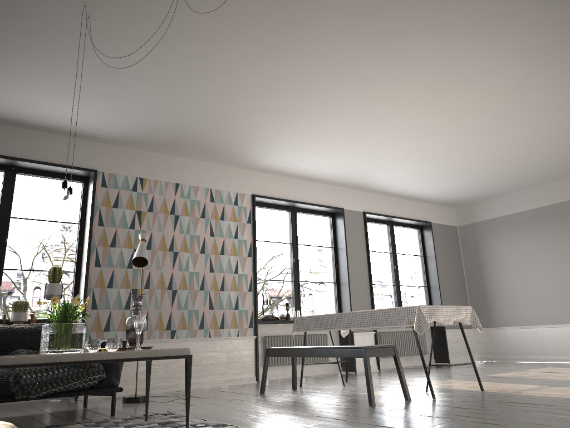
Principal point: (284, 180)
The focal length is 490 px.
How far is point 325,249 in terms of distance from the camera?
48.7 metres

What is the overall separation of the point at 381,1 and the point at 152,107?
276 centimetres

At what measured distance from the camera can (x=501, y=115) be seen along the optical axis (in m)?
5.92

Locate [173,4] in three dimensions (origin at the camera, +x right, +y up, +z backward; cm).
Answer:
(-85, 134, -376)

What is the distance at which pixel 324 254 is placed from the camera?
1908 inches

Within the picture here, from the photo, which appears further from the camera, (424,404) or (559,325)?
(559,325)

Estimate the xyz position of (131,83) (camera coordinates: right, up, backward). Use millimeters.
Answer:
(-1518, 954, -4876)

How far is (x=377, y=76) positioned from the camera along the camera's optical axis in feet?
16.2

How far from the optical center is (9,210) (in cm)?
562

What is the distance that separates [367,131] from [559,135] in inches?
105

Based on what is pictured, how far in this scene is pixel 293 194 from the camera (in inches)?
310

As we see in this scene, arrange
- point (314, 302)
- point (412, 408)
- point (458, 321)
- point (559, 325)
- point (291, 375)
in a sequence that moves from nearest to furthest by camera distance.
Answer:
point (412, 408)
point (458, 321)
point (291, 375)
point (559, 325)
point (314, 302)

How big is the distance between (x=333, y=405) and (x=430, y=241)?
6.06 meters

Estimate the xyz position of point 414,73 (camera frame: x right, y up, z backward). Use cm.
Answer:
(129, 106, -490)

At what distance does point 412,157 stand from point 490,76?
2.35 metres

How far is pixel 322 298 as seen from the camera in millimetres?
46755

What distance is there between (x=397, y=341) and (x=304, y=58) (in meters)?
5.92

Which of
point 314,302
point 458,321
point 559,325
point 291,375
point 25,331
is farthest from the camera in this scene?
point 314,302

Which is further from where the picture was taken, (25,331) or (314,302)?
(314,302)

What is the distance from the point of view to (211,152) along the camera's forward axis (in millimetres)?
6736

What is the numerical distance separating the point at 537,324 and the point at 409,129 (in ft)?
16.0

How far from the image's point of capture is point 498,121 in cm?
609
